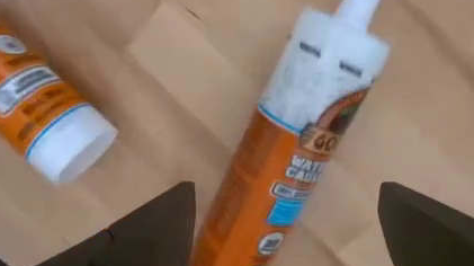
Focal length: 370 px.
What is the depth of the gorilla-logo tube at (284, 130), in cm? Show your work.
Physical size ≈ 4.5 cm
Endpoints: (253, 115), (332, 153)
Apparent size = √((332 − 253)² + (153 − 115)²) = 88 px
Distance from the camera = focal length × physical size ÷ apparent size = 370 × 4.5 ÷ 88 = 18.9 cm
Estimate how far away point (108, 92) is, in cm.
23.8
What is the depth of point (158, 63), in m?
0.228
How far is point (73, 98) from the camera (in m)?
0.215
